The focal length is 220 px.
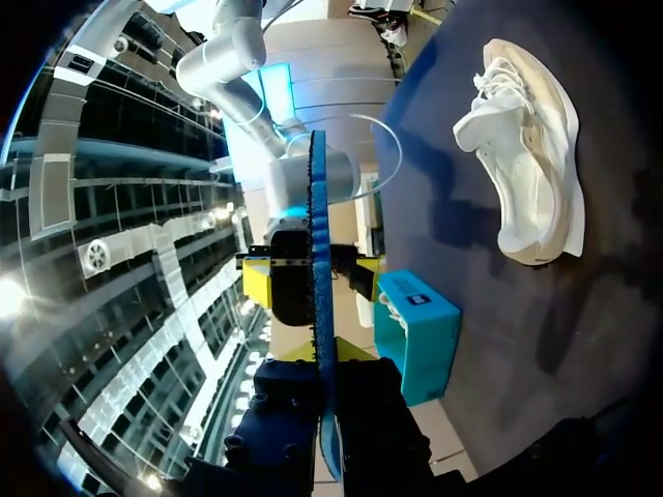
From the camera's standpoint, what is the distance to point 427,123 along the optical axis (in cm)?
44.7

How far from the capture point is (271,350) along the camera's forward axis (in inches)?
95.22

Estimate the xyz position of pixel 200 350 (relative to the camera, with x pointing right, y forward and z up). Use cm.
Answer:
(-324.4, 442.5, -243.5)

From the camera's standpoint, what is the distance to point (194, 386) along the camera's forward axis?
3996 millimetres

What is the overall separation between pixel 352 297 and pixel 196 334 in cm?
423.3

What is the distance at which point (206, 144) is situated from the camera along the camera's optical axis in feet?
18.055

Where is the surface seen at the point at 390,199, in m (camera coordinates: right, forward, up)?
(0.256, 0.885, 0.230)

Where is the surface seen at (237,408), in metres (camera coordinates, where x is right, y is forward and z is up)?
(-2.539, 4.552, -4.283)

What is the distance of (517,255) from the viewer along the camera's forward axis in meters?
0.150

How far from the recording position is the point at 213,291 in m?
5.447

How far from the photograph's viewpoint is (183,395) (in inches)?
139.65

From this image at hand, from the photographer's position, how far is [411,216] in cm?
67.7

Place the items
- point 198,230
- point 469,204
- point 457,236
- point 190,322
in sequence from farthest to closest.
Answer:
point 198,230 > point 190,322 > point 457,236 > point 469,204

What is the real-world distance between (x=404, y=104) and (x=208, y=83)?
549 millimetres

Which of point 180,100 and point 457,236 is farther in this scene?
point 180,100

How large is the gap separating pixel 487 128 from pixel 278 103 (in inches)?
74.57

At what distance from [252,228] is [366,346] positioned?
6.277 feet

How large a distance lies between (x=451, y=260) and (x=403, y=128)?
1.453 feet

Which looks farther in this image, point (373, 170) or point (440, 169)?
point (373, 170)

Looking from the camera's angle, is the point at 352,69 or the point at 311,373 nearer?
the point at 311,373

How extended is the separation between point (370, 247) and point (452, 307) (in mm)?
1466

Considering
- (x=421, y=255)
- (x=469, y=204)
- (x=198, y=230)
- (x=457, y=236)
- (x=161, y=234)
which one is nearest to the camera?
(x=469, y=204)

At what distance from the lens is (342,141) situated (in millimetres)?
2008
